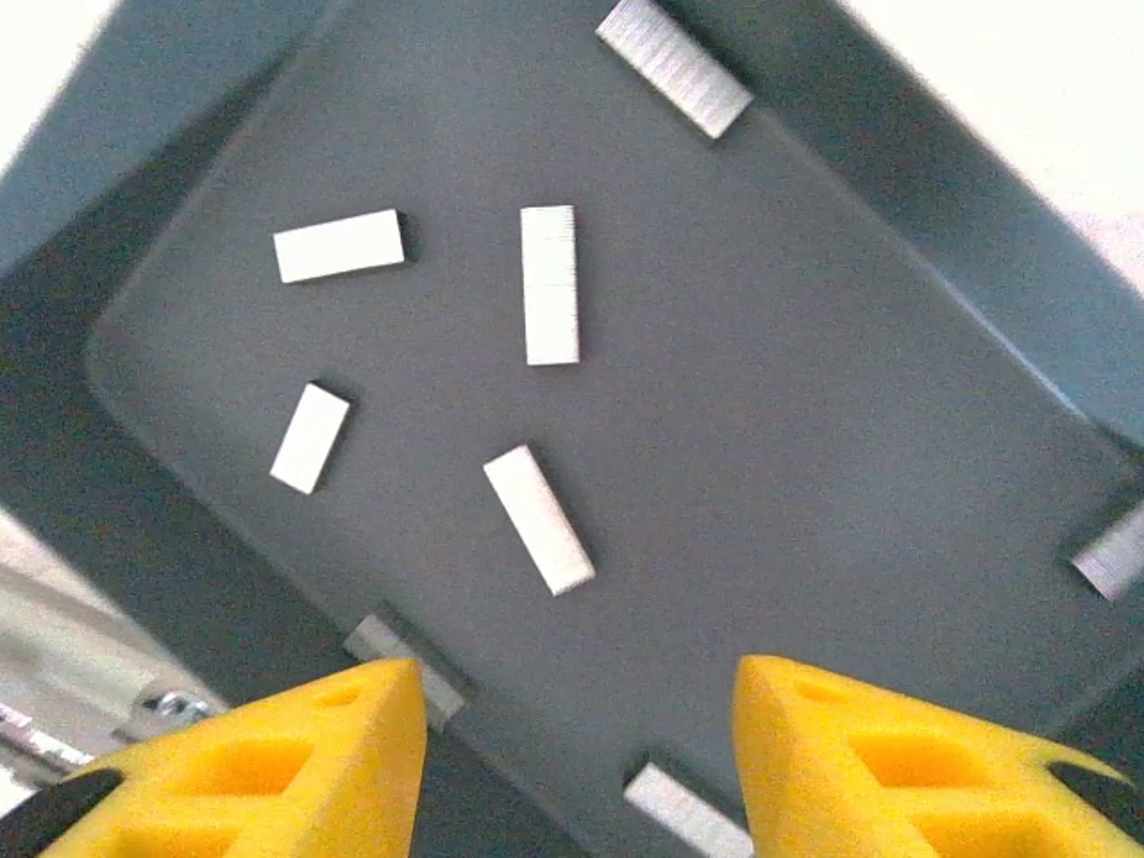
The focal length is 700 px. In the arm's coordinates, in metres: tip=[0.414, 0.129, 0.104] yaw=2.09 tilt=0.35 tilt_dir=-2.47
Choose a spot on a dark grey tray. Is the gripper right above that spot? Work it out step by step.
Dark grey tray: pixel (805, 410)
Spot straight below the gripper: (591, 527)
Offset right in the image ≈ 0.053 m
Offset up in the image ≈ 0.030 m
Image right, in the arm's axes = (cos(yaw), sin(yaw)) = (cos(2.09), sin(2.09)) = (-0.496, 0.868)
Image up, in the arm's axes = (-sin(yaw), cos(yaw)) = (-0.868, -0.496)
Move = offset right × image right + offset up × image up = 0.053 × (-0.496, 0.868) + 0.030 × (-0.868, -0.496) = (-0.052, 0.031) m
Goal = tip + move = (0.414, 0.129) + (-0.052, 0.031) = (0.362, 0.160) m
Distance to move = √((-0.052)² + 0.031²) = 0.061 m
Lined up (within 0.02 m)? 0.061 ≥ 0.02, so no
